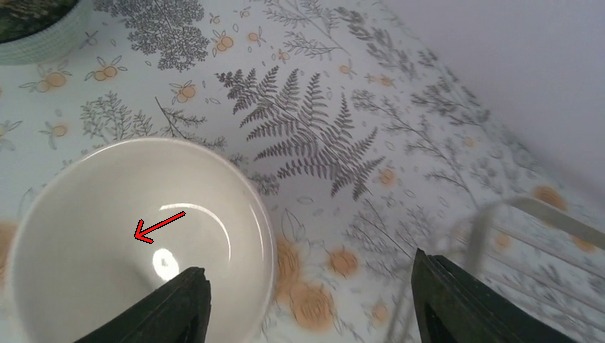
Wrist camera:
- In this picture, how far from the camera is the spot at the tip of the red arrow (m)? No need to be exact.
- 0.19m.
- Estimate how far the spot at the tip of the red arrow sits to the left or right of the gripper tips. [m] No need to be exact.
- Left 0.11m.
